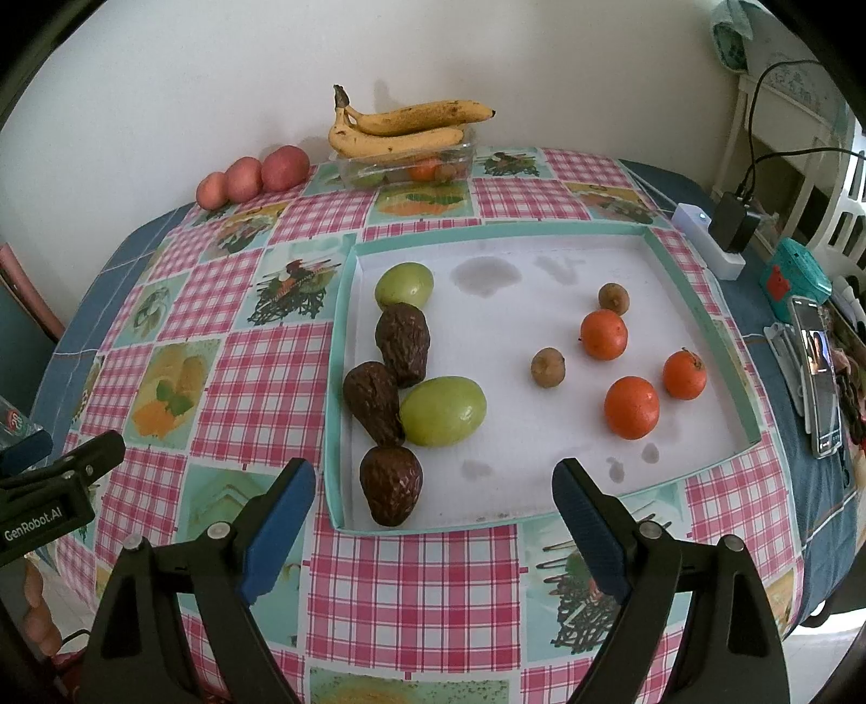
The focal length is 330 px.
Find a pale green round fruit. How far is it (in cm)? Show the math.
Pixel: (443, 409)
Edges: (402, 424), (485, 398)
Size in pixels = sqrt((485 - 402)**2 + (424 - 398)**2) = 87 px
True size ~ 4.9 cm
Depth = focal length * true size / size in pixels = 330 * 4.9 / 87 = 18.6 cm
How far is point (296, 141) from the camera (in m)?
0.442
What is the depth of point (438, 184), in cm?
37.5
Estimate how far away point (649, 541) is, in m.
0.061
